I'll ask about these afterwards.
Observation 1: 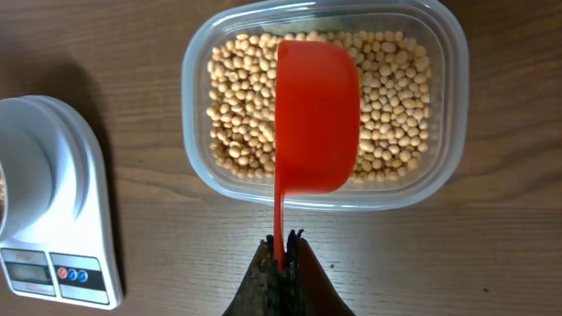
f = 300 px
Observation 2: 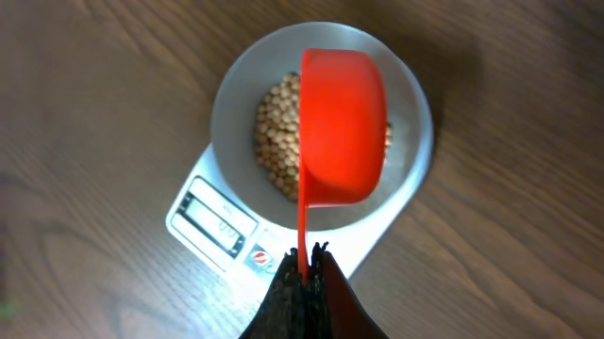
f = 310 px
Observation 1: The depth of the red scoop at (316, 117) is 9.6 cm.
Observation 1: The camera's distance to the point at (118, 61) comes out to 28.1 cm.
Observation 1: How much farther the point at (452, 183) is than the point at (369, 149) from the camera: 3.2 cm.
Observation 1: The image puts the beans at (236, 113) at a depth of 20.0 cm.
